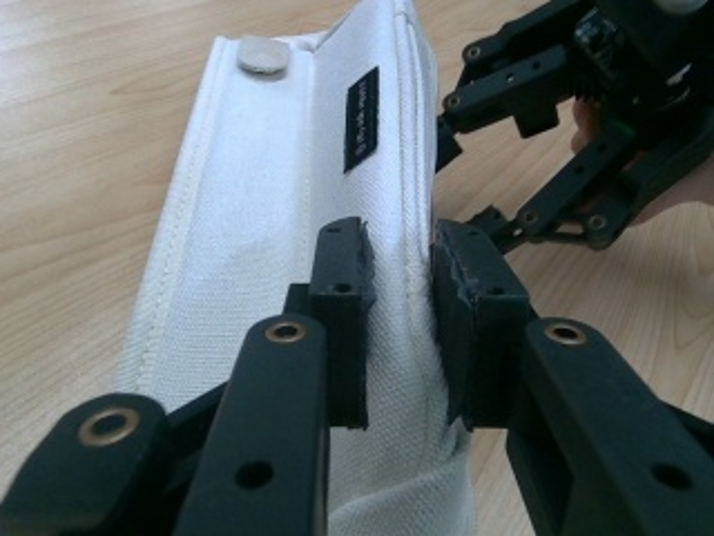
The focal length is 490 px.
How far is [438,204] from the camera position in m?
0.255

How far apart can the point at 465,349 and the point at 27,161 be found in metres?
0.200

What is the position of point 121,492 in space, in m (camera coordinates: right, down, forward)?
(-0.024, 0.023, 0.050)

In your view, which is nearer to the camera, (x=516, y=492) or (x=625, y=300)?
(x=516, y=492)

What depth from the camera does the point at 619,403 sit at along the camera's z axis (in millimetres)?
60

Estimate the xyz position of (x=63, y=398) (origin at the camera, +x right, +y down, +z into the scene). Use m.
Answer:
(-0.093, 0.041, 0.155)

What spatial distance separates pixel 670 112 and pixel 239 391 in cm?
16.4

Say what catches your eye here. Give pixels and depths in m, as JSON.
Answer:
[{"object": "black label", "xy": [362, 103], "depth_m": 0.172}, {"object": "metal snap", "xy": [264, 54], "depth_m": 0.248}]

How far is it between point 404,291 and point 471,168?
0.625ft

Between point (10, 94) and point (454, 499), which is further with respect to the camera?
point (10, 94)

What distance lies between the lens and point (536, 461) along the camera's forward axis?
0.239ft

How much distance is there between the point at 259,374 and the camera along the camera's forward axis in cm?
6.7

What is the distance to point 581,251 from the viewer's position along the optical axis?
0.875 ft

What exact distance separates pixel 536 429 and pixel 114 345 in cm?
14.6

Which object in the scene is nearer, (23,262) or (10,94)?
(23,262)

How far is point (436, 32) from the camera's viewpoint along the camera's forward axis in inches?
14.30

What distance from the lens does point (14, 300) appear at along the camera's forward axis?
0.551 ft

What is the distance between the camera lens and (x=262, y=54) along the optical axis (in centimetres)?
24.8
